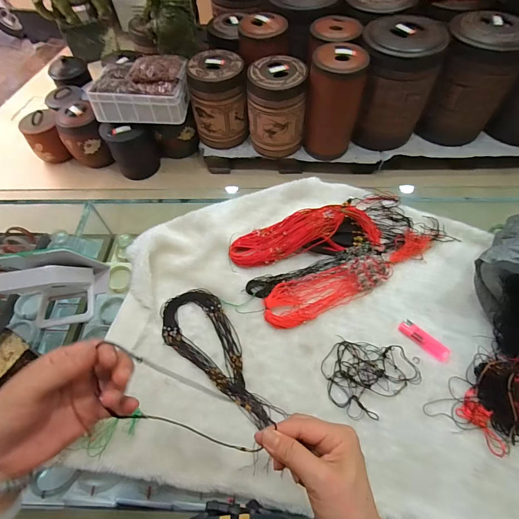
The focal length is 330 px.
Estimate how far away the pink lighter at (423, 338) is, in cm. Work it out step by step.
Opposite edges: (400, 323), (448, 358)
Real size ~ 9.6 cm
Size in pixels = sqrt((448 - 400)**2 + (358 - 323)**2) = 59 px
Distance = focal length * real size / size in pixels = 330 * 9.6 / 59 = 53.7 cm
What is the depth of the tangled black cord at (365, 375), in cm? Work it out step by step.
Opposite edges: (322, 374), (421, 374)
Real size ~ 14.9 cm
Size in pixels = 421 - 322 = 99 px
Distance = focal length * real size / size in pixels = 330 * 14.9 / 99 = 49.7 cm
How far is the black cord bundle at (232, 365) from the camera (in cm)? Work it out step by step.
Opposite edges: (180, 294), (258, 429)
Real size ~ 24.9 cm
Size in pixels = sqrt((258 - 180)**2 + (429 - 294)**2) = 156 px
Distance = focal length * real size / size in pixels = 330 * 24.9 / 156 = 52.7 cm
